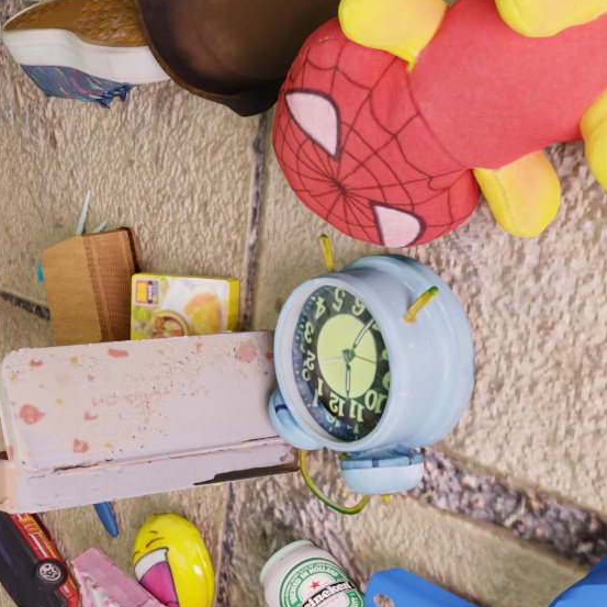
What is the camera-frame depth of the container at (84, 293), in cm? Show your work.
Opposite edges: (87, 233), (87, 344)
True size across the line of sight: about 9.0 cm
Apparent size = 344 - 233 = 111 px
Focal length: about 1010 px
Distance from the camera = focal length * true size / apparent size = 1010 * 9.0 / 111 = 81.9 cm
